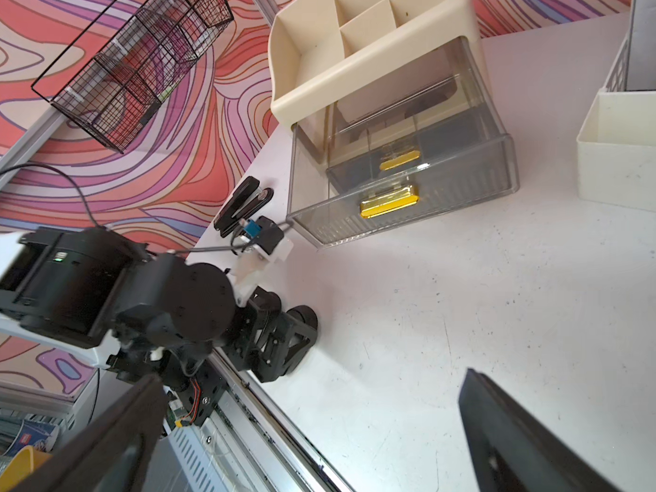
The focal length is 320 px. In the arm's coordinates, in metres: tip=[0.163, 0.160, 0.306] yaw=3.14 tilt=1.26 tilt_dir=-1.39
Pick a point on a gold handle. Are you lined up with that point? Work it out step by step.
Gold handle: pixel (402, 197)
Spot straight below the gripper: (486, 483)
Offset right in the image ~ 0.020 m (as if seen from straight overhead; perspective puts the point's pixel left of the landing spot)
Offset up in the image ~ 0.156 m
Image right, in the arm's axes = (cos(yaw), sin(yaw)) = (cos(3.14), sin(3.14)) = (-1.000, 0.002)
Image up, in the arm's axes = (-sin(yaw), cos(yaw)) = (-0.002, -1.000)
Move = offset right * image right + offset up * image up = 0.020 * (-1.000, 0.002) + 0.156 * (-0.002, -1.000) = (-0.020, -0.156) m
Goal = tip + move = (0.163, 0.160) + (-0.020, -0.156) = (0.143, 0.004) m
Length of the move = sqrt((-0.020)**2 + (-0.156)**2) = 0.157 m
Lined up (within 0.02 m)? 0.157 >= 0.02, so no
